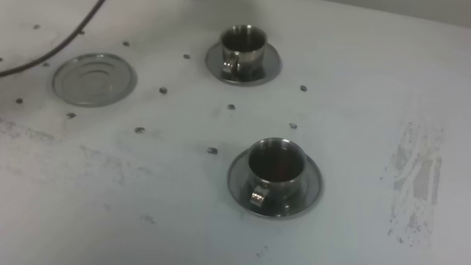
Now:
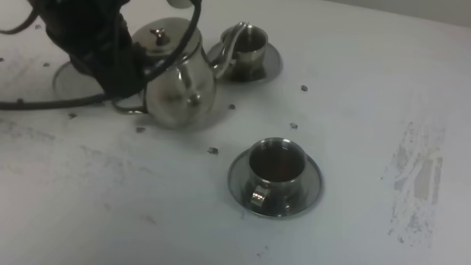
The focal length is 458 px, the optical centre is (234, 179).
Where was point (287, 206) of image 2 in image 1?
[287, 206]
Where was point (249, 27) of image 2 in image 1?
[248, 27]
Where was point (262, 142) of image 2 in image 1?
[261, 142]
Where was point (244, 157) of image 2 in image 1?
[243, 157]
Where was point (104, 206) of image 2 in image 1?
[104, 206]
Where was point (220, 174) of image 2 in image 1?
[219, 174]
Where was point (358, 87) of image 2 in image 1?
[357, 87]
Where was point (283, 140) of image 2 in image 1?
[283, 140]
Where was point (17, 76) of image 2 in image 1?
[16, 76]
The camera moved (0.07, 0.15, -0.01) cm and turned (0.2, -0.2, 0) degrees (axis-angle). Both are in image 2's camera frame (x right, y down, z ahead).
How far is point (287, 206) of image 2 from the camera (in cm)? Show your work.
Same point in image 1: (287, 206)
Lens distortion: small
Corrected for the turn = (287, 206) rotated by (-0.2, 0.2, 0) degrees = (289, 208)
Parallax in x = 289 - 287 = 2 px, too small to triangulate
Depth by eye ≈ 43.7 cm
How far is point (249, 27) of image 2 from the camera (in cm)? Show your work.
Same point in image 1: (248, 27)
Lens distortion: small
Corrected for the turn = (248, 27) rotated by (-0.2, 0.2, 0) degrees = (250, 29)
Parallax in y = 29 - 27 = 2 px, too small to triangulate
Depth by eye ≈ 57.6 cm
